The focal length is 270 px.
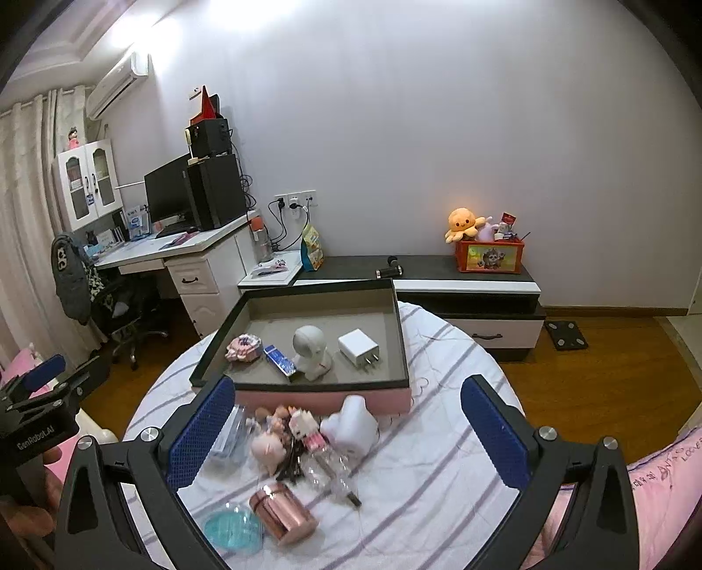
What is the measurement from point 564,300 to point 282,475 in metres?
1.84

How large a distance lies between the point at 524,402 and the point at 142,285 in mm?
2390

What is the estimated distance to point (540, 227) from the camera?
116.4cm

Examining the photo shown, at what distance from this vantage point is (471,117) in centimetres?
97.9

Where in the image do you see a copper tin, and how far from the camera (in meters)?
(283, 513), 0.176 meters

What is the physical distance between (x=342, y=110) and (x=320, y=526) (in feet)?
4.83

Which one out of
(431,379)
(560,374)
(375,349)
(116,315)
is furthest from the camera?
(116,315)

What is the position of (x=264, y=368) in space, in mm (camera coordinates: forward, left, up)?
(389, 122, -102)

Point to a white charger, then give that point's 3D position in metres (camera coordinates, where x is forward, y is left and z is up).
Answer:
[359,345], at (0.374, -0.019, -0.063)

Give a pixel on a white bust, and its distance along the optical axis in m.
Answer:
(349, 424), 0.249 m

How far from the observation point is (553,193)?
1045 mm

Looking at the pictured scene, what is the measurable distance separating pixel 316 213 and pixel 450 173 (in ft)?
2.46

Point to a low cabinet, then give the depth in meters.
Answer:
(465,285), 1.101 meters

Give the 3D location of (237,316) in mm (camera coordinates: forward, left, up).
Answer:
(456, 193, -28)

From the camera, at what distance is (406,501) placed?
20.2 cm

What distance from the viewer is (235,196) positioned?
131.4 cm

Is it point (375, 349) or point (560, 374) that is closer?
point (375, 349)

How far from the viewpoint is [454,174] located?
3.816 feet

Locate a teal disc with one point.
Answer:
[233,533]

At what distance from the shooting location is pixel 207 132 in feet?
3.35

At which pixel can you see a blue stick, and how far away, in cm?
(281, 362), 37.3 cm

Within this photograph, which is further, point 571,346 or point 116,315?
point 116,315

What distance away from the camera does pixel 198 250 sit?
106.9cm
